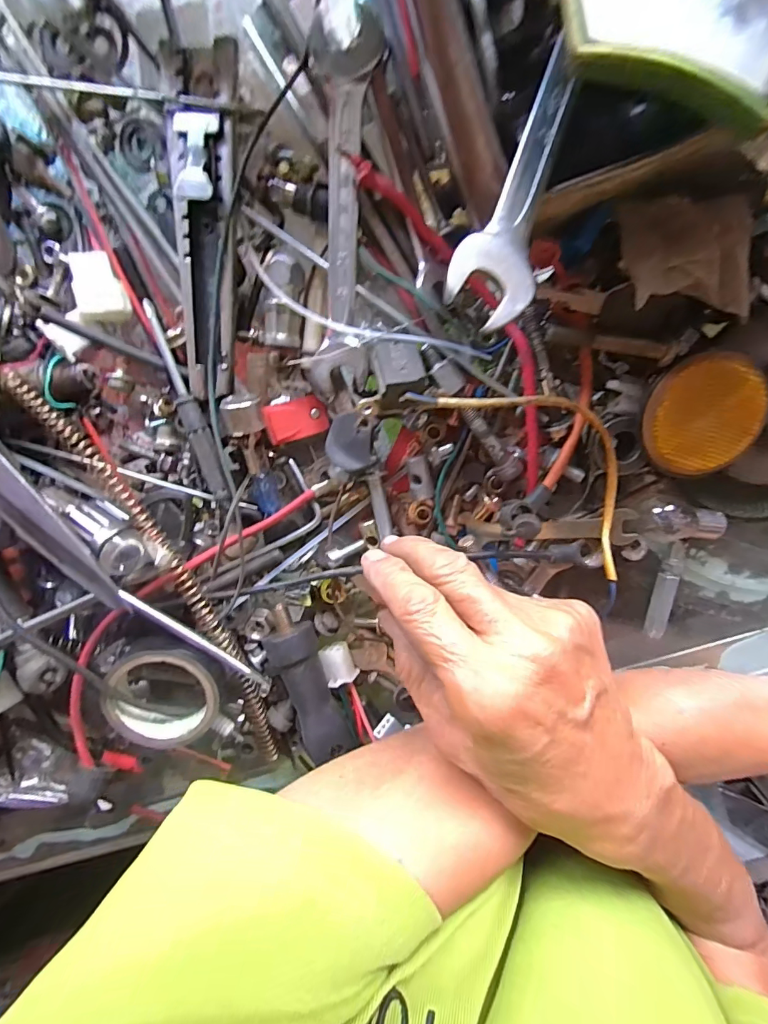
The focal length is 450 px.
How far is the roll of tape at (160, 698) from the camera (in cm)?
23.2
